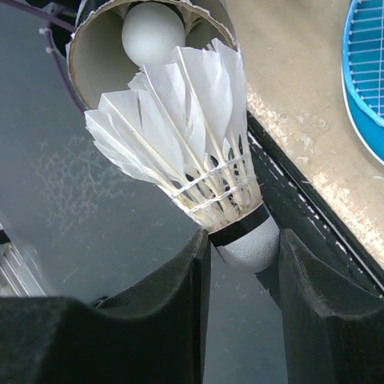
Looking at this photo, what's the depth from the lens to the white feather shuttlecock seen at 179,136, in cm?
Roughly 11.8 centimeters from the viewpoint.
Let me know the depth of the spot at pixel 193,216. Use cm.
The spot at pixel 193,216 sits about 13.2 centimeters away.
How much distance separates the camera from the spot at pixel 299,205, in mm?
Maybe 379 millimeters.
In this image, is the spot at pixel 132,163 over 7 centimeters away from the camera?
yep
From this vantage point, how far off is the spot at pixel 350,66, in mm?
The camera is 308 millimeters from the spot at pixel 350,66.
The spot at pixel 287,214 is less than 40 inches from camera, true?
yep
